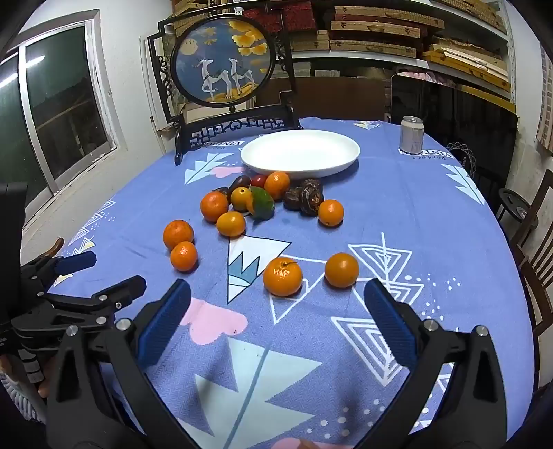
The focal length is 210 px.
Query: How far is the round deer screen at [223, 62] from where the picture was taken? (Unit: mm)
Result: 473 mm
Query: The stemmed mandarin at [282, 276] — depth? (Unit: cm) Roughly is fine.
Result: 20 cm
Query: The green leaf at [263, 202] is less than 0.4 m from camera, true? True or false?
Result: True
